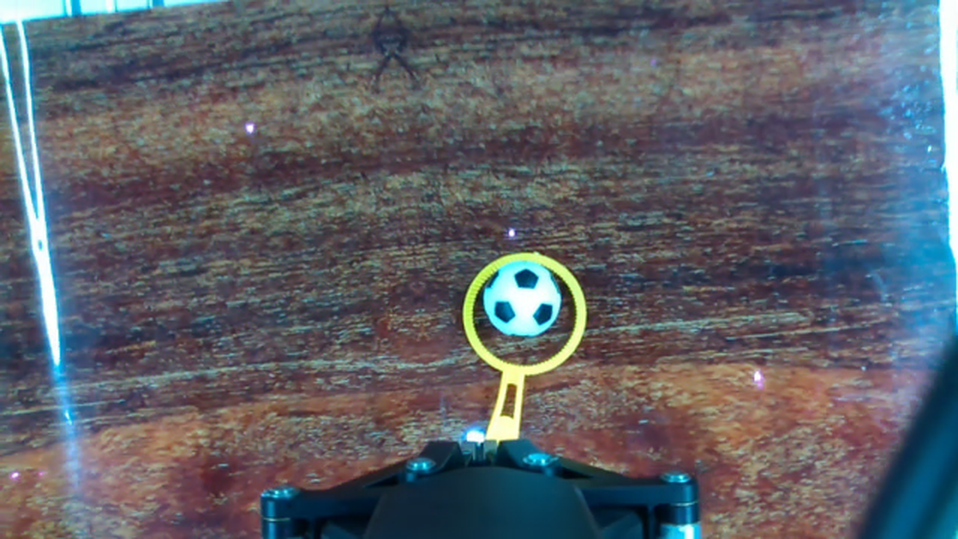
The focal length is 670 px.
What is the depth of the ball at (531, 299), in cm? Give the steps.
True size ≈ 3.4 cm
Edge pixels: (484, 299), (560, 299)
Apparent size = 560 - 484 = 76 px
Depth = focal length × true size / apparent size = 670 × 3.4 / 76 = 30.0 cm
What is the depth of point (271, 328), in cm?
32.5
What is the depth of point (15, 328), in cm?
32.5
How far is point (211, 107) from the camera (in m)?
0.319
